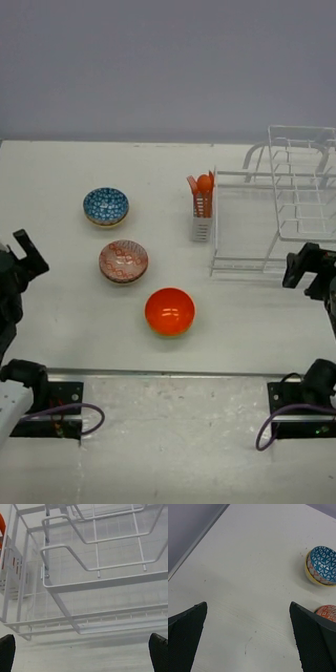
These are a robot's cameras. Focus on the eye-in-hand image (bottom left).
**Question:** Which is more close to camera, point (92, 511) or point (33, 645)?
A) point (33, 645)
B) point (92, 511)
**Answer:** A) point (33, 645)

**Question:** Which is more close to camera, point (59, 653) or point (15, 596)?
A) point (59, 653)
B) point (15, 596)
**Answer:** A) point (59, 653)

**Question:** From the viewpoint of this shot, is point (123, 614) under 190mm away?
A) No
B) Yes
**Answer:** A) No

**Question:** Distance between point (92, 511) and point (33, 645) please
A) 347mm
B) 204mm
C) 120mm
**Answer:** A) 347mm

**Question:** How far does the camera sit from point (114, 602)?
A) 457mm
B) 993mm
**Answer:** A) 457mm

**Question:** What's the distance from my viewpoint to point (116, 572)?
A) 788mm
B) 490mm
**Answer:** B) 490mm

